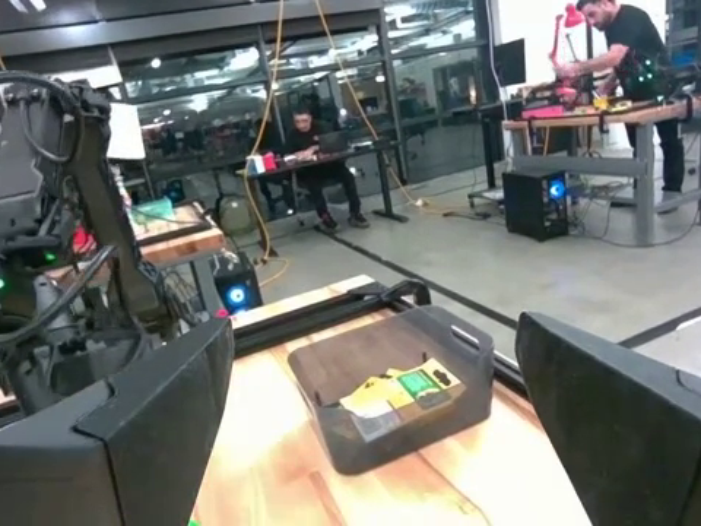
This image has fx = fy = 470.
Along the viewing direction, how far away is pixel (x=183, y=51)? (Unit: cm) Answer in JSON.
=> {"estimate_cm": 410.4}
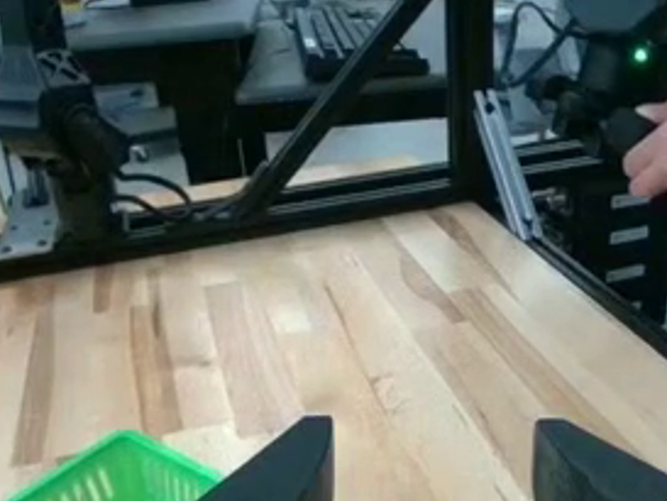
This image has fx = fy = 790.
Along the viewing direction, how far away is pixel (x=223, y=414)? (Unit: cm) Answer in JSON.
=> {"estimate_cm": 48.6}
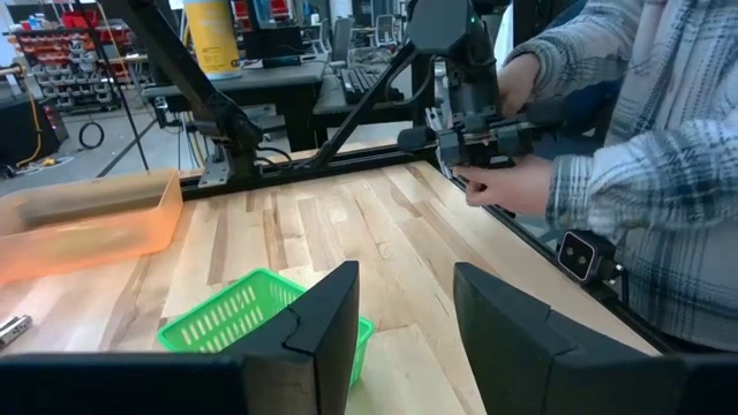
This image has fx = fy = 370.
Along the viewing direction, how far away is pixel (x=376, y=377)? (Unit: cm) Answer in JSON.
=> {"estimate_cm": 32.7}
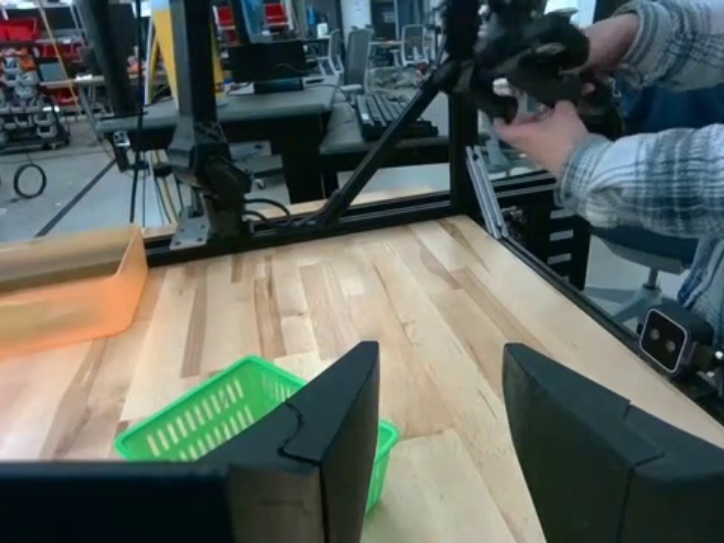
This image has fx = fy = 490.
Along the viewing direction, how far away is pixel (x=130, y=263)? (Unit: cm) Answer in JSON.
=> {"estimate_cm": 59.8}
